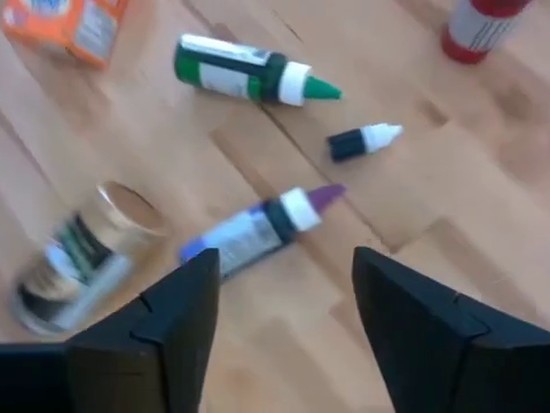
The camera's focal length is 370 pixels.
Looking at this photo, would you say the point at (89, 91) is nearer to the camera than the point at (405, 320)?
No
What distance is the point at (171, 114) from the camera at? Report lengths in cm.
~29.0 cm
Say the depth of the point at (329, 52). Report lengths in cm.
~26.8 cm
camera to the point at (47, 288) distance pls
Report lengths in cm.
~24.2 cm
